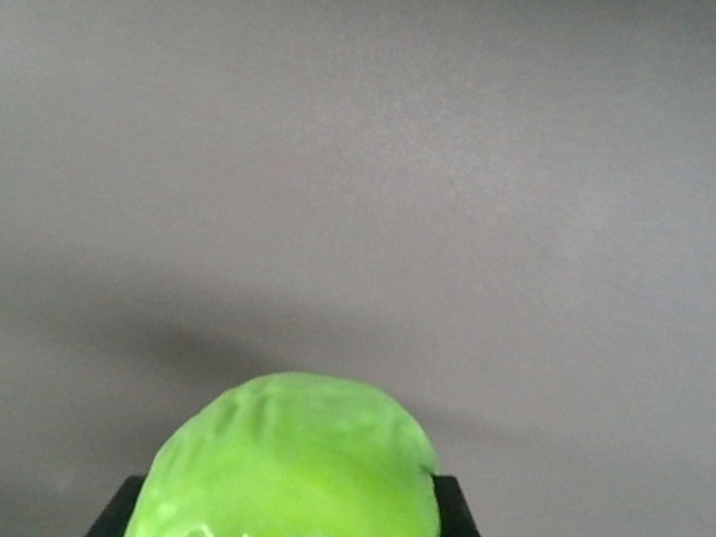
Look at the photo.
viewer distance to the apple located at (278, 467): 12 cm
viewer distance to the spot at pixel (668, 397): 33 cm
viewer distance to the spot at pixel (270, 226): 32 cm
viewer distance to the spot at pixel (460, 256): 32 cm
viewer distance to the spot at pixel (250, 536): 11 cm
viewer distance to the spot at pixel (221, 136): 32 cm
